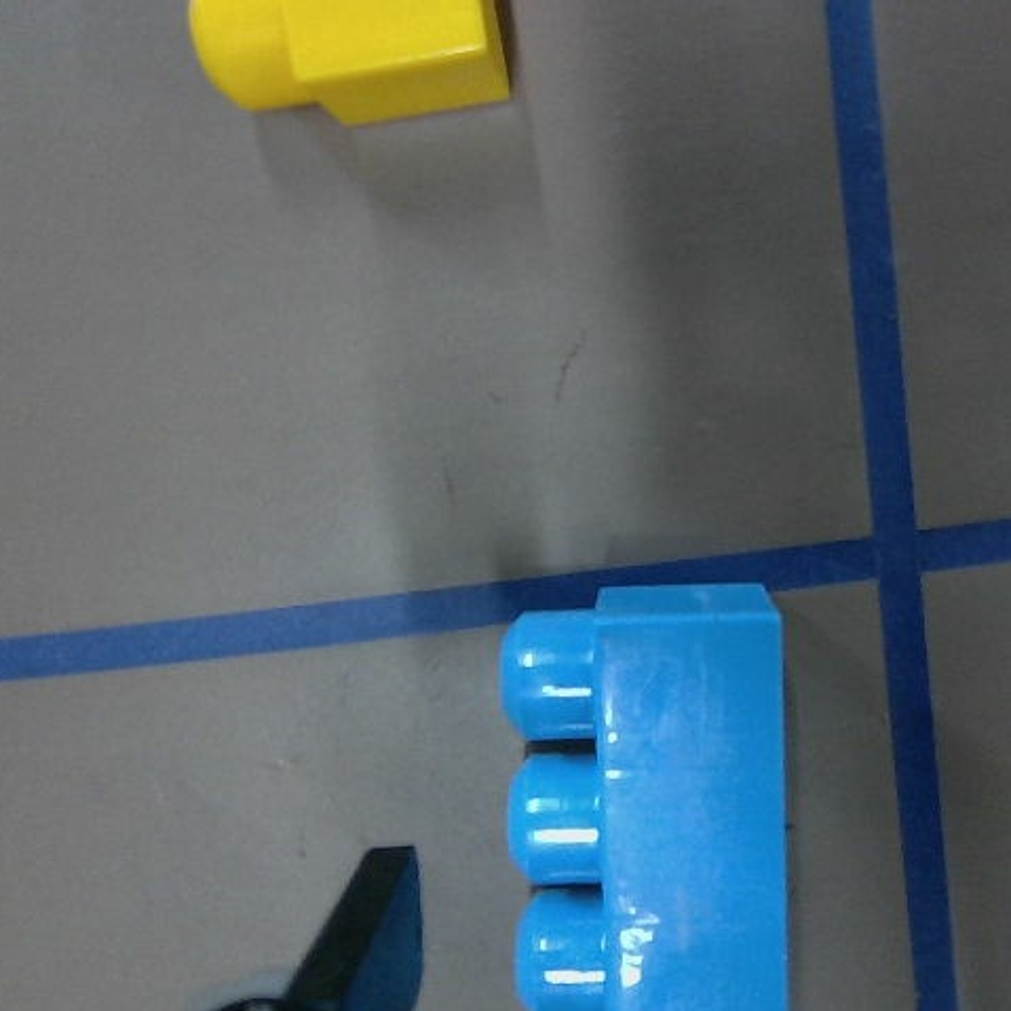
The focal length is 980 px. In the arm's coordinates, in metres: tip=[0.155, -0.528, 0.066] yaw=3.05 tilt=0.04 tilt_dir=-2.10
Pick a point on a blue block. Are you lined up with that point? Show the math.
Blue block: pixel (651, 832)
Where the gripper would land: (709, 781)
Offset right in the picture ≈ -0.012 m
Offset up in the picture ≈ -0.010 m
Picture right, in the arm's axes = (cos(yaw), sin(yaw)) = (cos(3.05), sin(3.05)) = (-0.996, 0.091)
Picture up, in the arm's axes = (-sin(yaw), cos(yaw)) = (-0.091, -0.996)
Move = offset right · picture right + offset up · picture up = -0.012 · (-0.996, 0.091) + (-0.010) · (-0.091, -0.996) = (0.013, 0.009) m
New position = tip + move = (0.155, -0.528) + (0.013, 0.009) = (0.168, -0.519) m
Distance to move = √(0.013² + 0.009²) = 0.016 m
Lined up (within 0.02 m)? 0.016 < 0.02, so yes
